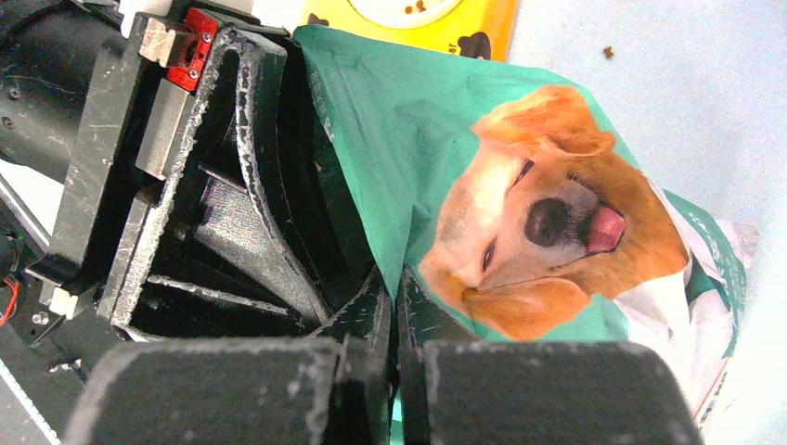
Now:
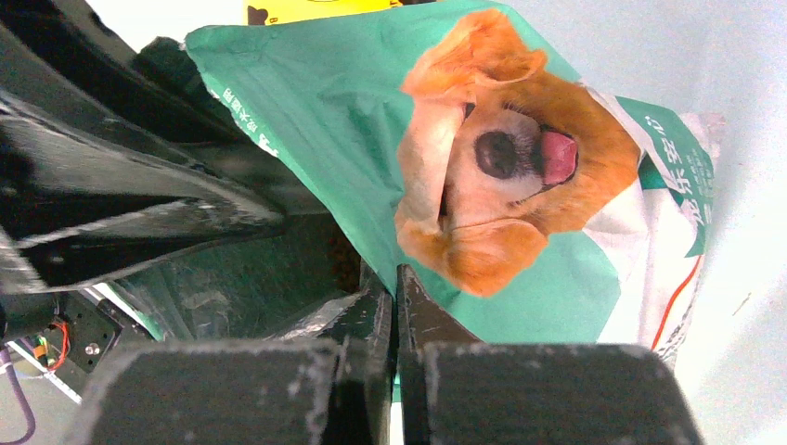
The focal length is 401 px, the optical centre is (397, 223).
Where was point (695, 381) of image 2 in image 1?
out of view
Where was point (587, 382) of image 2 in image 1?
on the gripper
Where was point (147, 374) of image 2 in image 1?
on the gripper
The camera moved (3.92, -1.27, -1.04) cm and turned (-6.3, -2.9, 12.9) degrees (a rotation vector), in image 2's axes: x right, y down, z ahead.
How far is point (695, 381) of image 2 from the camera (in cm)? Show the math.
Match in image 1: out of view, so can't triangulate
Estimated depth ≈ 36.5 cm
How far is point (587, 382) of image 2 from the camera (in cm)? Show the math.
Match in image 1: it moves with the camera, so can't triangulate
Estimated depth ≈ 3.2 cm
